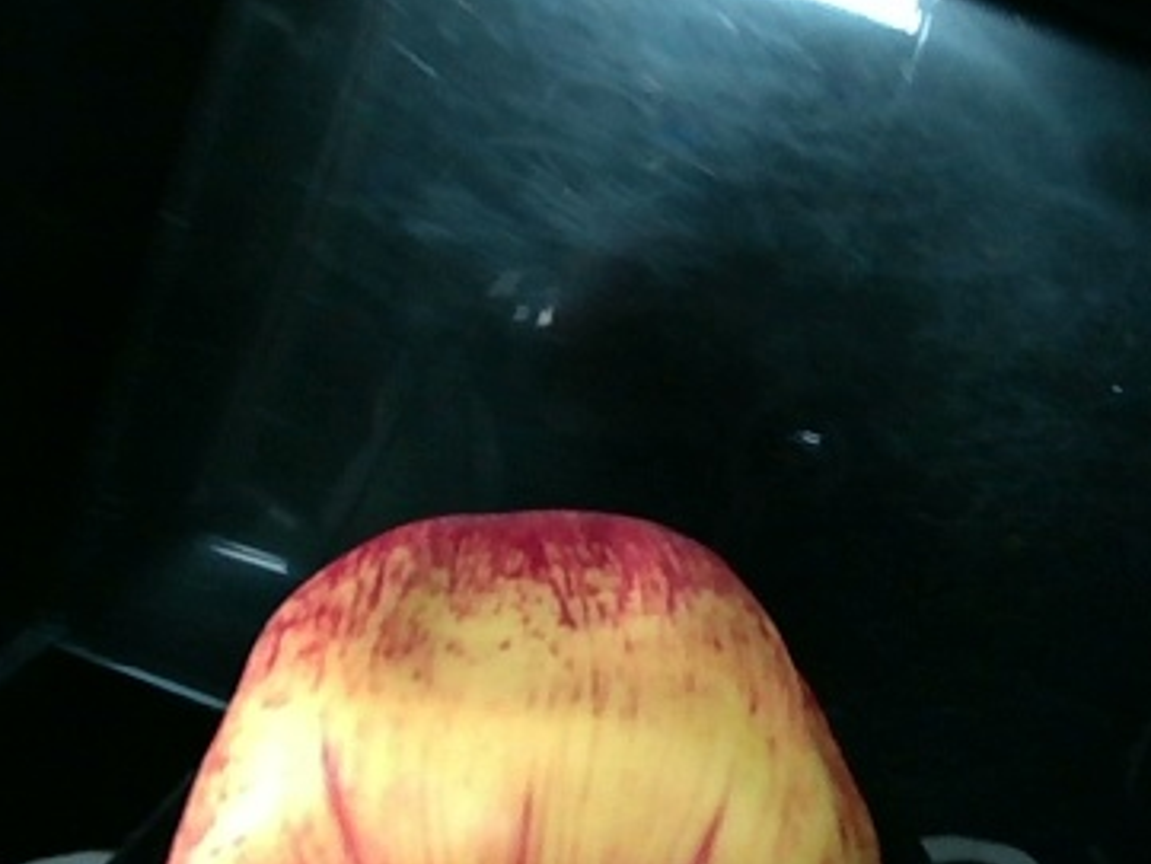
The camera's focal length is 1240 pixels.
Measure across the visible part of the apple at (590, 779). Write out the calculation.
Actual size ~ 6.0 cm
Edges: (196, 779), (852, 779)
Size in the image = 852 - 196 = 656 px
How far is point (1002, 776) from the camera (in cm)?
28.2
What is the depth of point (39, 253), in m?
0.23
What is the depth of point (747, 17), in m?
0.26
